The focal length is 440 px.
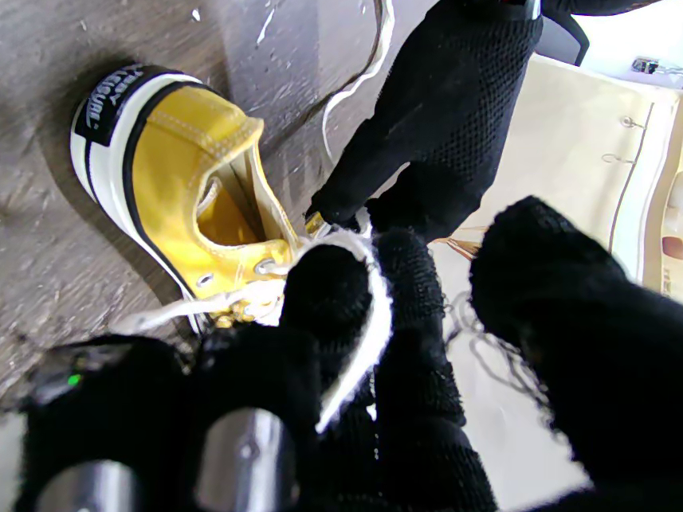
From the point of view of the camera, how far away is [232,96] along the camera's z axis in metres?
0.234

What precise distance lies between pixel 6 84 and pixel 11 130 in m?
0.014

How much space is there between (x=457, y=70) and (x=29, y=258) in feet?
0.562

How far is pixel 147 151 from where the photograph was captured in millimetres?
136

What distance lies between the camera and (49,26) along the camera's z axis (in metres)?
0.125

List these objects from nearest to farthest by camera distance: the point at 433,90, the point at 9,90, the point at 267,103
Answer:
the point at 9,90, the point at 433,90, the point at 267,103

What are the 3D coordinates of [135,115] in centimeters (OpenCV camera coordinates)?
(-6.8, -4.6, 13.6)

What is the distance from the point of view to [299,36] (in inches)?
11.31

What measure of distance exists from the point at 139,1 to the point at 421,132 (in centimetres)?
11.9

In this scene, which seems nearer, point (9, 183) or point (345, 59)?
point (9, 183)

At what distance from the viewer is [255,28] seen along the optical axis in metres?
0.236

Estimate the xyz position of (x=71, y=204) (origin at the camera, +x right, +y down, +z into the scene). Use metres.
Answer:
(-0.101, -0.019, 0.151)

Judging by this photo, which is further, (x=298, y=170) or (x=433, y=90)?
(x=298, y=170)

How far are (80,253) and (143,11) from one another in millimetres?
97

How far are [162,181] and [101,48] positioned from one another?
0.057 m

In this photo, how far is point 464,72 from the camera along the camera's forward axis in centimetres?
17.2

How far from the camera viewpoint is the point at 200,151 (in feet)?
0.437

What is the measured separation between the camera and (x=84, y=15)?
136 millimetres

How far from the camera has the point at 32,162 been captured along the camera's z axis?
0.434ft

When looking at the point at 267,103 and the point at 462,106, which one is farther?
the point at 267,103

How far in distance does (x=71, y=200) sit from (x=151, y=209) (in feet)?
0.126

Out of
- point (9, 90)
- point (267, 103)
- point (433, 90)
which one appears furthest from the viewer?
point (267, 103)

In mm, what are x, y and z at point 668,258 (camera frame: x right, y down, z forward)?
(482, 4, 716)
